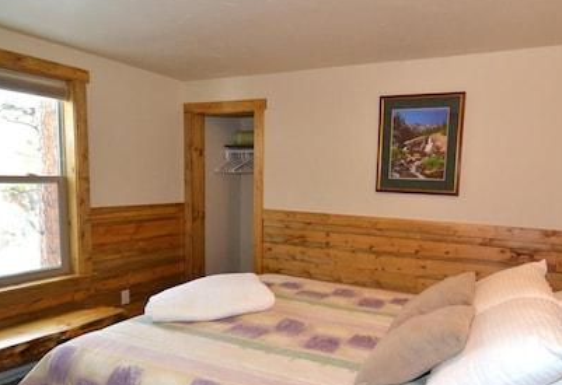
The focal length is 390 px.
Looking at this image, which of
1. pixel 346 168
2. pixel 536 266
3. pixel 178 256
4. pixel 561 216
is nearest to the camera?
pixel 536 266

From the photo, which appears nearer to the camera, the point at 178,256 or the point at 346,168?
the point at 346,168

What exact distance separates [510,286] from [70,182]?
3.17 metres

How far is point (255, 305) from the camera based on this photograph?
2.05m

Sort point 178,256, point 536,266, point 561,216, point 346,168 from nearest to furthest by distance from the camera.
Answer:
point 536,266, point 561,216, point 346,168, point 178,256

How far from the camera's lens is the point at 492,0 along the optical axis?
2.01 metres

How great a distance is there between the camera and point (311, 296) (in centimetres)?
230

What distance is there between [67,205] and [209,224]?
60.0 inches

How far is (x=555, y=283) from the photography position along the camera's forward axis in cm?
254

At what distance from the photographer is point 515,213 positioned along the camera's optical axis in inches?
105

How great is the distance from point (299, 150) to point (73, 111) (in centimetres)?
178

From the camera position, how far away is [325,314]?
1988mm

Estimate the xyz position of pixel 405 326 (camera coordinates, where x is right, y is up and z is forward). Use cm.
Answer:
(46, -49, 135)

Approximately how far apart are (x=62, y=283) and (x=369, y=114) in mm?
2748

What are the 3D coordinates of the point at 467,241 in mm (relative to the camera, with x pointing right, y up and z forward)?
(1432, -376, 2836)

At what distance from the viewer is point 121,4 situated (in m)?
2.43

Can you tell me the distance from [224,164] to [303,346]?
327cm

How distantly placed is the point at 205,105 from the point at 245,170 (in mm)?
816

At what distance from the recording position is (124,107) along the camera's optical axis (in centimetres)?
372

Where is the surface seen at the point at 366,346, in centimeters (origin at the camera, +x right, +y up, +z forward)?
(37, -66, 160)

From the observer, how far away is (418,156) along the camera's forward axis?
306cm

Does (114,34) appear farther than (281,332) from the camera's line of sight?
Yes

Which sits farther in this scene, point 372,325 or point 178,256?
point 178,256
